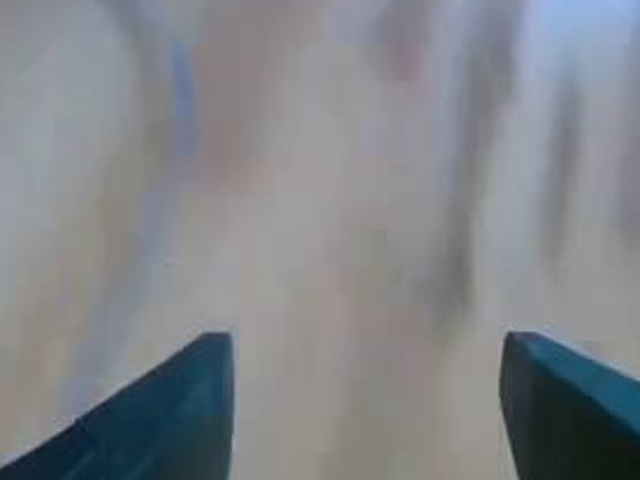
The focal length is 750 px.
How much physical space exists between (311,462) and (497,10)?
0.221 meters

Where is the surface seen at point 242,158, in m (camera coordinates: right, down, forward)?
(-0.030, -0.031, 0.289)

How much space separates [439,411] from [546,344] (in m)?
0.159

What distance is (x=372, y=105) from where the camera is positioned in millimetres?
310

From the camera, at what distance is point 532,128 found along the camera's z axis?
315 millimetres

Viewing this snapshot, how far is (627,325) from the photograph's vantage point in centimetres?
27.9

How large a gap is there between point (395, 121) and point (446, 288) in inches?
2.94

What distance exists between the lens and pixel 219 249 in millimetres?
269

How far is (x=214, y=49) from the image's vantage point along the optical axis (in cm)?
31.1

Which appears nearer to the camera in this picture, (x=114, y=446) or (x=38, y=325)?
(x=114, y=446)

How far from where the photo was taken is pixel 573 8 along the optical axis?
35.3 centimetres

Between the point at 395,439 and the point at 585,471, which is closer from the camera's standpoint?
the point at 585,471

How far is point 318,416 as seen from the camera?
0.247m

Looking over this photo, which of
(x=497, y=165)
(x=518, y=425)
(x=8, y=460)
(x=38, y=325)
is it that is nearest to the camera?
(x=518, y=425)

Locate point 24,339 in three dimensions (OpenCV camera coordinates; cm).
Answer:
(-9.8, 3.3, 24.4)

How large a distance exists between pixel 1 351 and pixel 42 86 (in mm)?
109

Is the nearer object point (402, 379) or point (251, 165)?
point (402, 379)

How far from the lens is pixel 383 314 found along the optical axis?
0.267 meters

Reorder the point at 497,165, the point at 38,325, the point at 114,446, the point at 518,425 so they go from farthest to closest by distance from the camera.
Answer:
the point at 497,165
the point at 38,325
the point at 518,425
the point at 114,446

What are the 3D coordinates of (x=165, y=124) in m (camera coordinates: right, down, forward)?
(-0.061, -0.045, 0.291)

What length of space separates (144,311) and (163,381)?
0.567 ft

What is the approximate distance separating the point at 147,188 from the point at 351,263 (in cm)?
8.0

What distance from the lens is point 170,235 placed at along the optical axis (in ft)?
0.883
